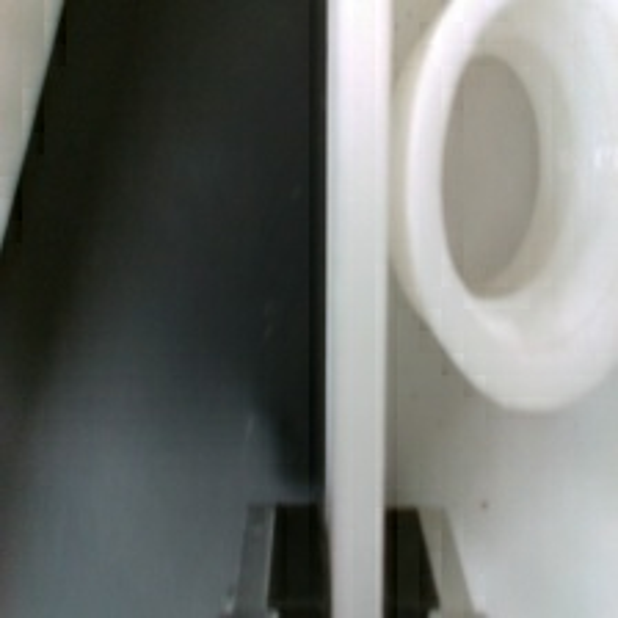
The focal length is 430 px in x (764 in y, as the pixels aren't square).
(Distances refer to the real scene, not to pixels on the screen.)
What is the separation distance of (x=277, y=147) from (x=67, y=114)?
0.046 metres

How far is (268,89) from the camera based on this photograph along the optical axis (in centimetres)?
9.4

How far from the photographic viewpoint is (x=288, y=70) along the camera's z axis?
0.093 meters

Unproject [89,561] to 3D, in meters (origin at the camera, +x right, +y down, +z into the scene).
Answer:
(-0.054, 0.035, 0.105)

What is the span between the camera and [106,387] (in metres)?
0.101

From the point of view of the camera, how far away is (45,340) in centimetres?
10.1

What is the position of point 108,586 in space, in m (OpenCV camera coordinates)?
(-0.049, 0.038, 0.105)

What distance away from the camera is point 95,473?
103mm

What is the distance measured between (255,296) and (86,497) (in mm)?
49

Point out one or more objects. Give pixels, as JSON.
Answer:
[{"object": "round socket", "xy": [511, 194]}]

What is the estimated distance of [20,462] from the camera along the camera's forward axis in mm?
103

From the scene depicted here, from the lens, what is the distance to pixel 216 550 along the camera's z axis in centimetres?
10.4

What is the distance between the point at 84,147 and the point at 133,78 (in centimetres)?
1.4

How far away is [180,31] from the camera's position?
0.093 m

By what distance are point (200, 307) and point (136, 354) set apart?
1.6 centimetres
